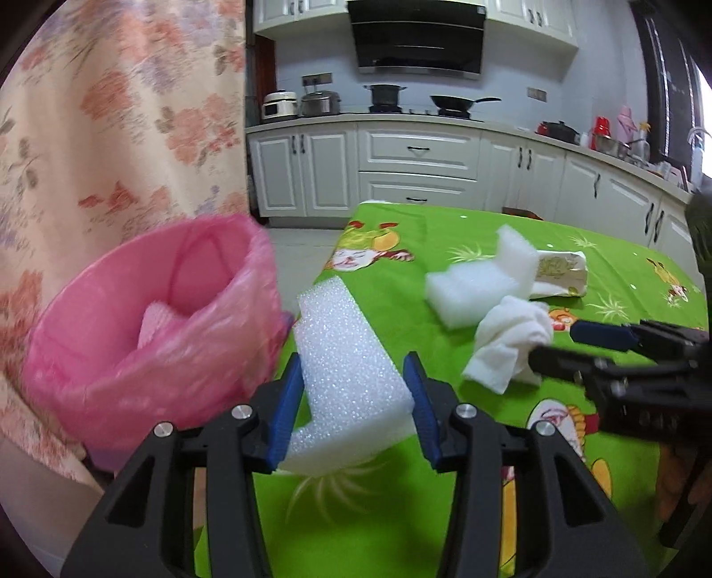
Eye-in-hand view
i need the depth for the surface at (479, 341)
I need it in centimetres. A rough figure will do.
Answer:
17 cm
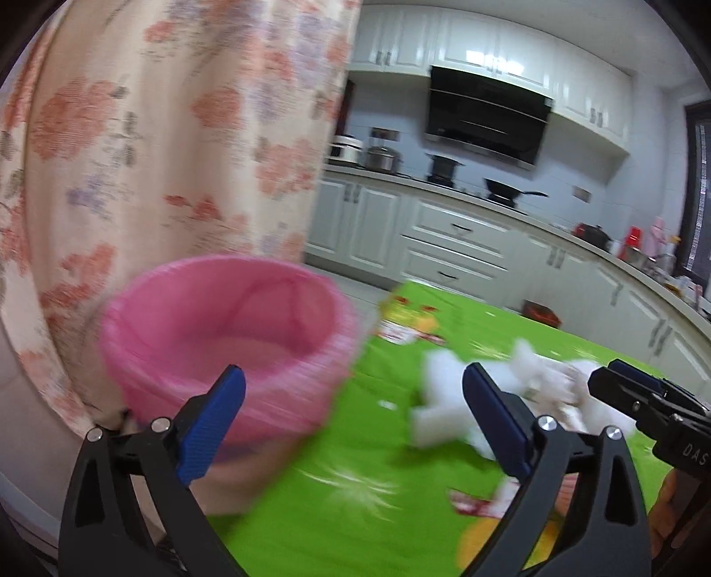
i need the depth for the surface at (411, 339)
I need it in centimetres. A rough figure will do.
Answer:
36 cm
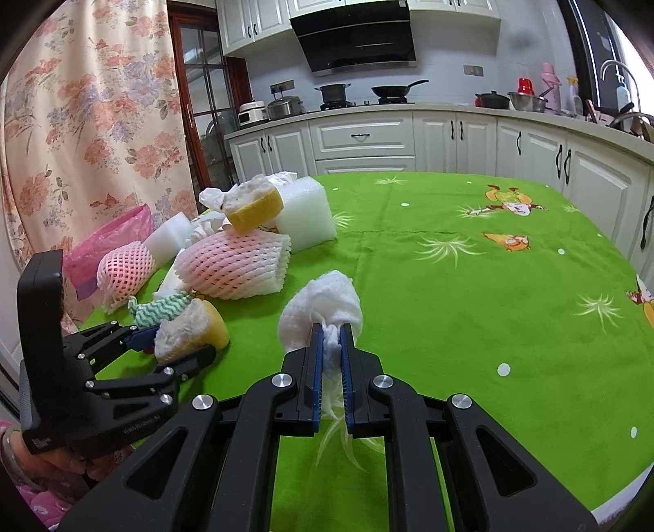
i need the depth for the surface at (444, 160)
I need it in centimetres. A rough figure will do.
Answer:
146 cm
